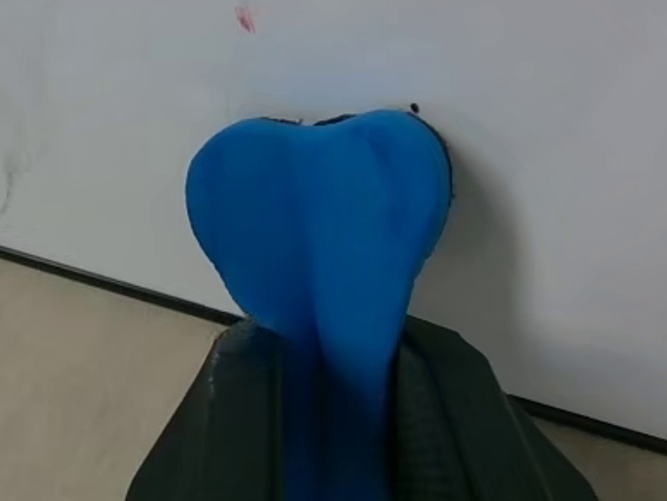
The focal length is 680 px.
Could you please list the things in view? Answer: A blue soft-looking object, dark gripper fingers, a white board-like surface with a dark edge, and a beige surface.
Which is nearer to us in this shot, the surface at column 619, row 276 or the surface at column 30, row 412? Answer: The surface at column 619, row 276
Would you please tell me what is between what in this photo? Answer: The blue soft-looking object is between the two dark gripper fingers.
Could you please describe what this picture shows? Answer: A gripper with dark fingers holds a blue, rounded, two-lobed object against a white board-like surface that has a few small marks, with a beige surface beyond its dark edge.
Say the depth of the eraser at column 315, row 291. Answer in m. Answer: 0.088 meters
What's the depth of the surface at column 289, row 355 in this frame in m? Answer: 0.088 meters
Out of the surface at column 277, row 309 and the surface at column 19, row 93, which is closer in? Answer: The surface at column 277, row 309
